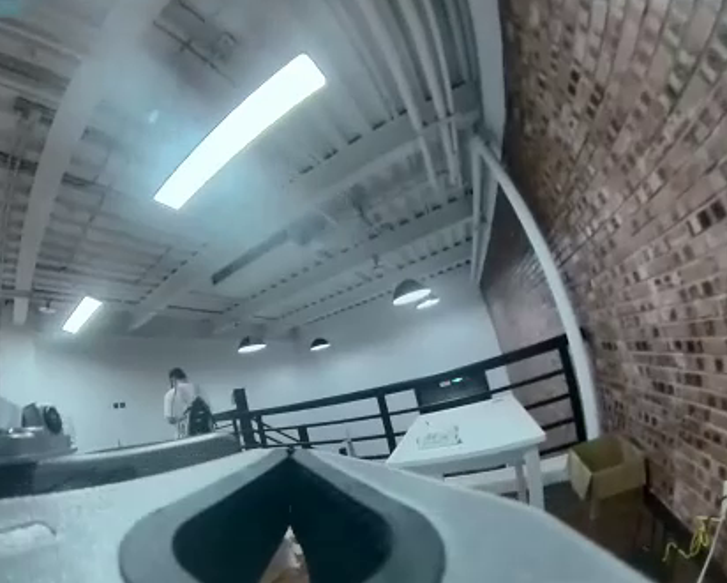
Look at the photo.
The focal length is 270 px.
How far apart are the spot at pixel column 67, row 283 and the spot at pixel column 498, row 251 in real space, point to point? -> Approximately 5.81 meters
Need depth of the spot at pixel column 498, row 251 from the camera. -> Approximately 3.65 meters
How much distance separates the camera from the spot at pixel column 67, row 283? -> Approximately 2.12 meters
